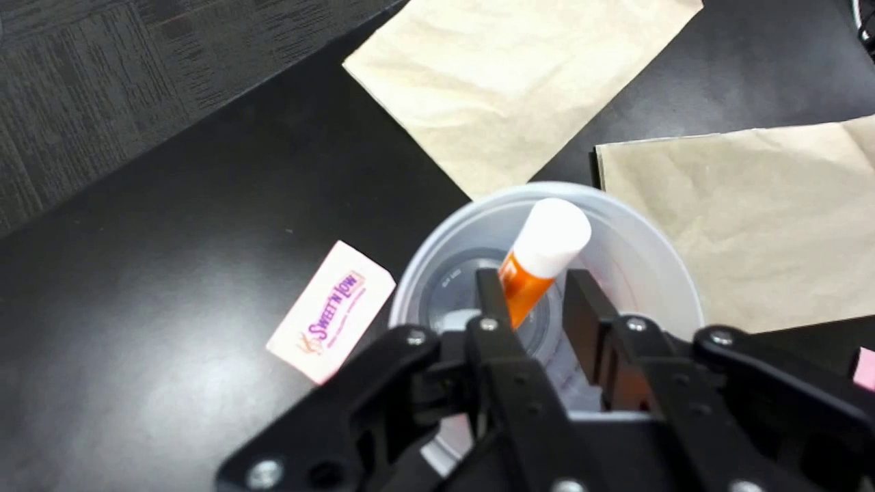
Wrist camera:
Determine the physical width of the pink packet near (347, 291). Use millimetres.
35 mm
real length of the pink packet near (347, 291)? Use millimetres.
62 mm
